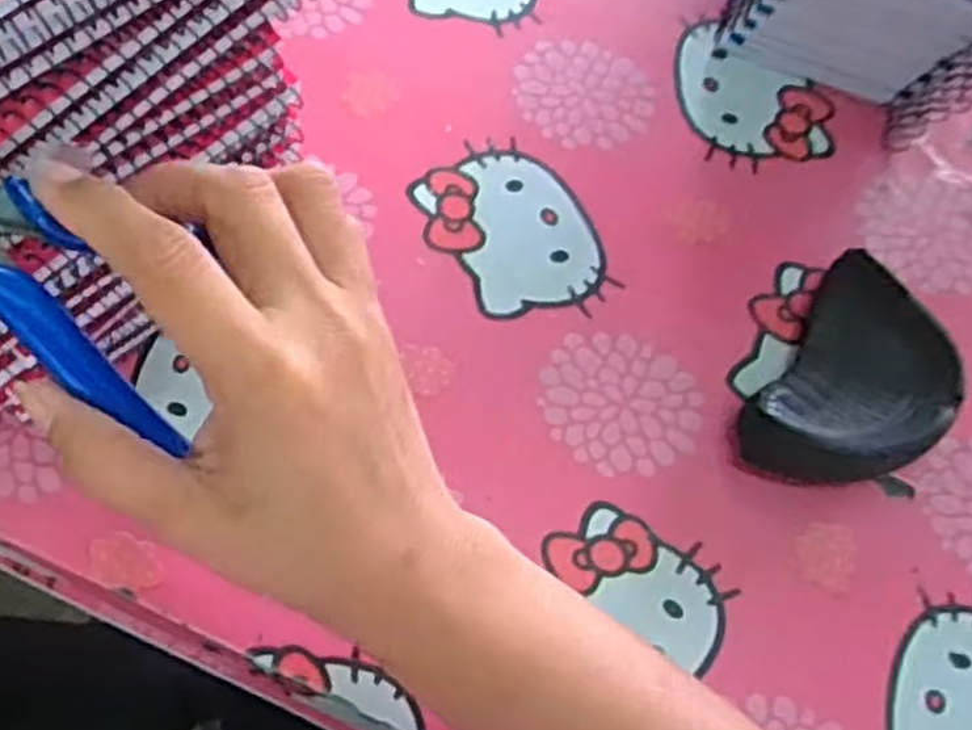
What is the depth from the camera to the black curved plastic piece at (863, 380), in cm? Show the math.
Edges: (884, 265), (756, 472)
True size parallel to the image plane ≈ 10.1 cm
Size in the image = √((884 − 756)² + (472 − 265)²) = 243 px
Focal length ≈ 990 px
Depth = focal length × true size ÷ size in the image = 990 × 10.1 ÷ 243 = 41.1 cm
